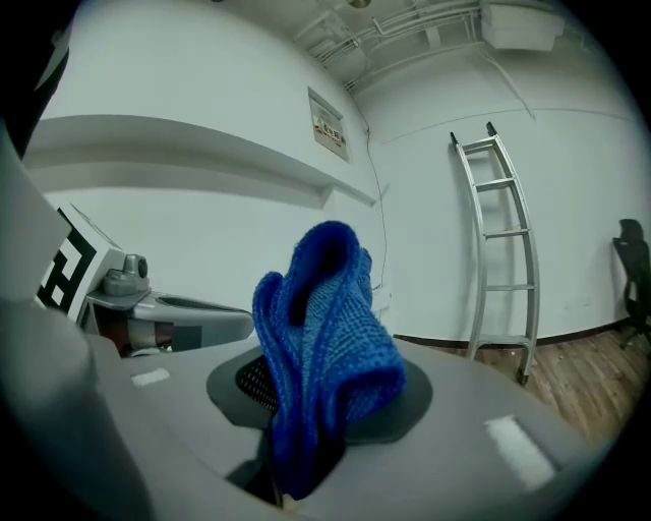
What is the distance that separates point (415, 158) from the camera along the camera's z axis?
3.709 feet

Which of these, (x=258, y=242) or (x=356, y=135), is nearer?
(x=258, y=242)

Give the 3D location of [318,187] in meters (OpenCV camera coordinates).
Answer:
(-0.040, -0.450, 0.938)

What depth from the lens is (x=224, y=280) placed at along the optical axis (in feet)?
1.76

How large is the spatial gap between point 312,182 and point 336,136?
0.46 meters

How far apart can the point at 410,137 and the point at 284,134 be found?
1251 mm

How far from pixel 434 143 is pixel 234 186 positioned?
158.4cm

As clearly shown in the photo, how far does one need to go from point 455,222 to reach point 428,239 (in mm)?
271

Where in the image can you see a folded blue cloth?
(324,347)

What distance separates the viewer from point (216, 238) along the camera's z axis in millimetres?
521

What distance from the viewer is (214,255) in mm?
513

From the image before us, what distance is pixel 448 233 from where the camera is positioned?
42.82 inches

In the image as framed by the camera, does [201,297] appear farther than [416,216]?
No

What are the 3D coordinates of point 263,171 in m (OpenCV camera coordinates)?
(-0.296, -0.419, 0.662)

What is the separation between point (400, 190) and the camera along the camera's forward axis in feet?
4.18

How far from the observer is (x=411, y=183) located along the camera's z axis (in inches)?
47.31

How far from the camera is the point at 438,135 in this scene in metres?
0.95

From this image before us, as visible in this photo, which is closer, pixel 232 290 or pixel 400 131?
pixel 232 290
